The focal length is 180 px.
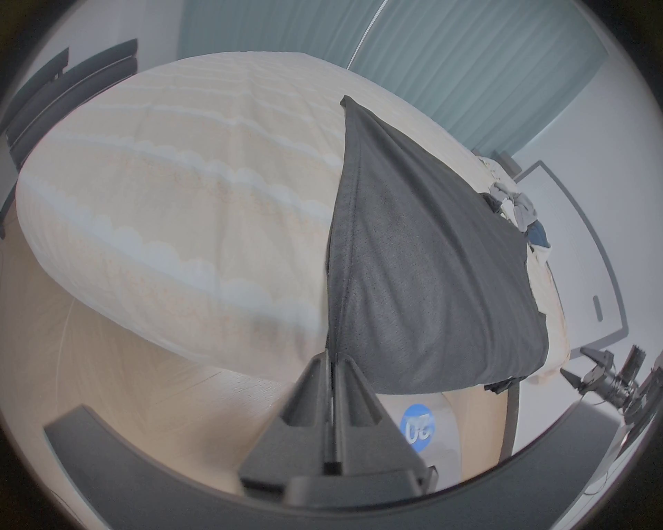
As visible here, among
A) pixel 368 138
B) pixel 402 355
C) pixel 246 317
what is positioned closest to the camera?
pixel 246 317

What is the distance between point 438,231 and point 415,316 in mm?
102

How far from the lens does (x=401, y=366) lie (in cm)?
10.8

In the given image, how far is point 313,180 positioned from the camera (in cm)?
14.3

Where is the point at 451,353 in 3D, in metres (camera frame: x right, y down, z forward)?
(0.103, 0.076, 0.126)

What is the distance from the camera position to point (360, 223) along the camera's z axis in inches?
5.24

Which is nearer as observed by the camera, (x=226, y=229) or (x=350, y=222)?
(x=226, y=229)

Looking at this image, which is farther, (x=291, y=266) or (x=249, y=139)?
(x=249, y=139)

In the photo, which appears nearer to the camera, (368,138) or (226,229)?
(226,229)

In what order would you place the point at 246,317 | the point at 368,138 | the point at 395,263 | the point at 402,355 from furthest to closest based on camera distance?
the point at 368,138
the point at 395,263
the point at 402,355
the point at 246,317

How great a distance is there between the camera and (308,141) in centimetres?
16.8

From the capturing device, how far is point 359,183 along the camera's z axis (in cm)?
15.3

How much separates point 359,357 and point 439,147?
610 millimetres

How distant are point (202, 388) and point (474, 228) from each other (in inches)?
25.41

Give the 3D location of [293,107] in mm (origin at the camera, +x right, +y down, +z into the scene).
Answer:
(-52, -215, 194)

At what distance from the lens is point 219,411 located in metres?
0.30

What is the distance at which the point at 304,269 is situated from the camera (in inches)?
4.15

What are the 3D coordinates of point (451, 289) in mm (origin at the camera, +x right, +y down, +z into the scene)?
(110, 22, 144)

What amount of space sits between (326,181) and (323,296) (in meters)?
0.10

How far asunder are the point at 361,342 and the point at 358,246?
2.49 inches

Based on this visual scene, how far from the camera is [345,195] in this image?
0.14m

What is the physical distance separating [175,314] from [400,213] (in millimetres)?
184

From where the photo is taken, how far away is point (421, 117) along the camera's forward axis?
0.66 m
